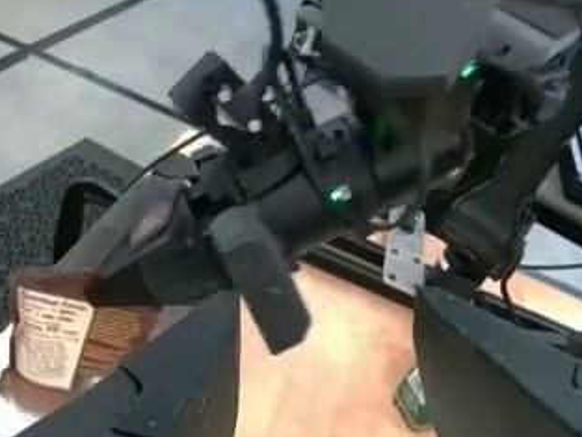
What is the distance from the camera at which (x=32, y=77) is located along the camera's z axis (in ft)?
7.908

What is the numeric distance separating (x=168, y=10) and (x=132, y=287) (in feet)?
11.254

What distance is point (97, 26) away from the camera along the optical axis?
2.947 m

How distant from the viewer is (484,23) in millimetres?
233

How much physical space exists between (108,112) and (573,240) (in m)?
1.933

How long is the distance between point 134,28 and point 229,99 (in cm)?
305.3

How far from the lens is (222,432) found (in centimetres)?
8.7

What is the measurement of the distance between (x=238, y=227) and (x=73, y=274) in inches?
4.62

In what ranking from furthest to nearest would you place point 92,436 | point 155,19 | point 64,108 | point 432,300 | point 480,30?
point 155,19
point 64,108
point 480,30
point 432,300
point 92,436

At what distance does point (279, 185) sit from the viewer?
29.3 cm

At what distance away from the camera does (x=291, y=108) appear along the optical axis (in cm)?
28.0

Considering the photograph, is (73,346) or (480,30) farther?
(73,346)

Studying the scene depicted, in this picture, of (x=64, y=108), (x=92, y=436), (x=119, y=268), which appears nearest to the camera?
(x=92, y=436)

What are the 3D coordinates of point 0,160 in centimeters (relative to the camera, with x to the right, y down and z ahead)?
(-96.2, -19.1, 194.8)

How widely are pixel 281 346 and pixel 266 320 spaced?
14 mm

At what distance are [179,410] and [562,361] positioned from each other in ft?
0.155

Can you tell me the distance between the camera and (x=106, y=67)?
2657 millimetres

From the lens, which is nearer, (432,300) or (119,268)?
(432,300)

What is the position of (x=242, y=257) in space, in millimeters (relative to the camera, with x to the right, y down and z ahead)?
(-19, 15, 228)

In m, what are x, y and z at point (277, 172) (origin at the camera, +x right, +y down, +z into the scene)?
(-0.007, -0.022, 0.289)

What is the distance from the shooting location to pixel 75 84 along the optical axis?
2.488 m

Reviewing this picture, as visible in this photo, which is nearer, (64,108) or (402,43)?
(402,43)

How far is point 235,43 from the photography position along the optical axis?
11.128 ft
